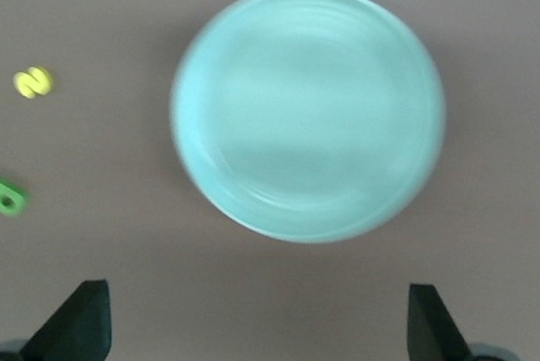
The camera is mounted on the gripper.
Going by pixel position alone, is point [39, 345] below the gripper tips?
Yes.

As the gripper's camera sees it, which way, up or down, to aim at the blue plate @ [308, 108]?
Direction: up.

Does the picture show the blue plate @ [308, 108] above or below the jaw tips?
The blue plate @ [308, 108] appears above the jaw tips in the picture.

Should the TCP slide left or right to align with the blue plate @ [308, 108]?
Right, as far as I can tell.

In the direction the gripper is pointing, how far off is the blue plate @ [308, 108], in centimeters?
Looks like 24.3 cm.

